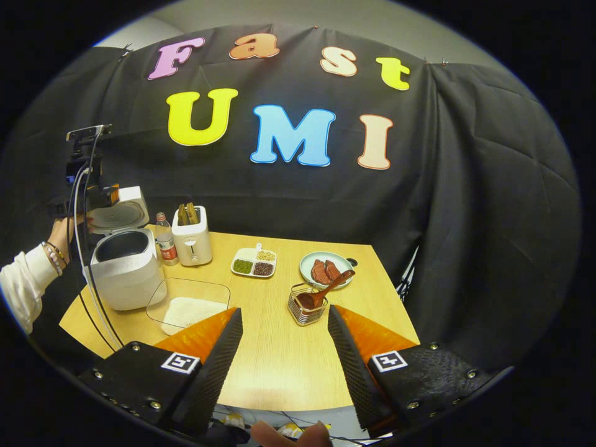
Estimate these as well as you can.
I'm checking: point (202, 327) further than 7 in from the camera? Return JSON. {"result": false}
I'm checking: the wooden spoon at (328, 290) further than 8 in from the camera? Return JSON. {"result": true}
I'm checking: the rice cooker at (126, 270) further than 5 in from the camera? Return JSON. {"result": true}
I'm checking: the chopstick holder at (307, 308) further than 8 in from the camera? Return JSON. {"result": true}
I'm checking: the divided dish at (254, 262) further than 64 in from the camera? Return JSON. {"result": false}
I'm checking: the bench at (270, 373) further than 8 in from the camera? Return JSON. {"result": true}
